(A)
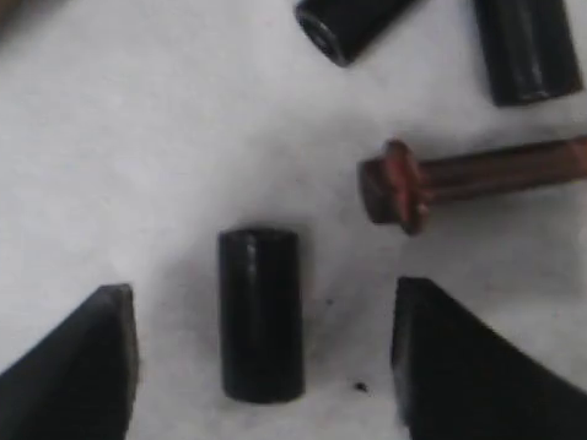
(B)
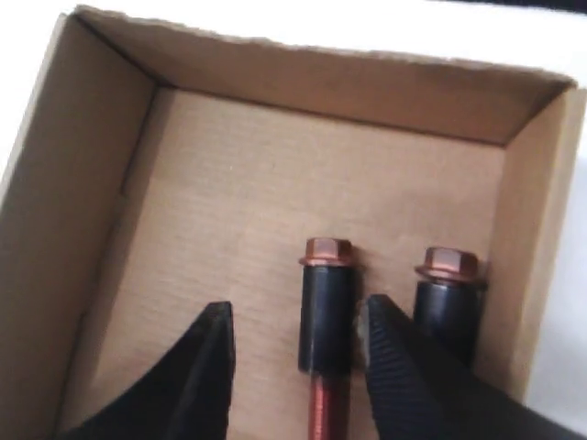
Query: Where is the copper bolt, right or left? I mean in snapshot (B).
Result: right
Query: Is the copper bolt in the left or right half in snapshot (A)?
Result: right
